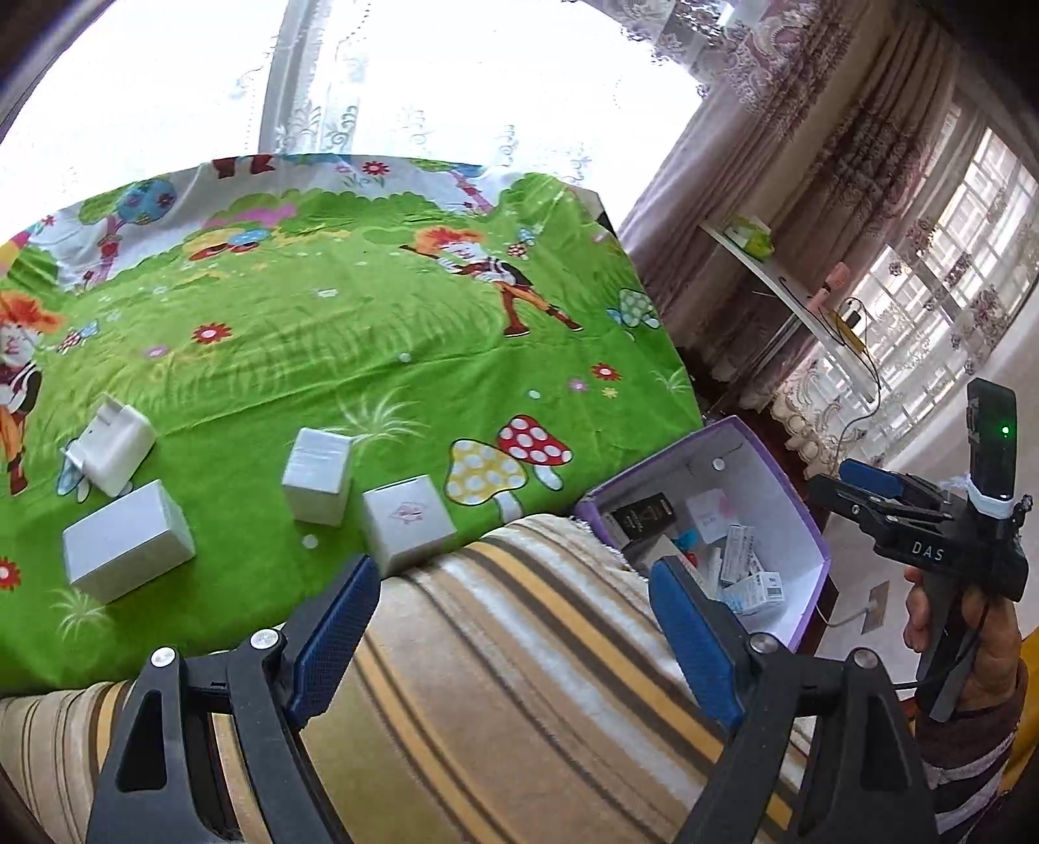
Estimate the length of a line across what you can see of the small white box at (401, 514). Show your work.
Real size ~ 4.6 cm
Edge pixels: (389, 485), (421, 561)
Size in pixels = sqrt((421 - 389)**2 + (561 - 485)**2) = 82 px
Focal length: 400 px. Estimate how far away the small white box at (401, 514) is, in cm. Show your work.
Depth = focal length * real size / size in pixels = 400 * 4.6 / 82 = 22.4 cm
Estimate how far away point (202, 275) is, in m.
0.32
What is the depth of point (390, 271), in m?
0.41
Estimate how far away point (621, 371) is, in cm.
44.0
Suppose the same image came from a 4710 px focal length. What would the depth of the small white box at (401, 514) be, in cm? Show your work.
Depth = focal length * real size / size in pixels = 4710 * 4.6 / 82 = 264.2 cm
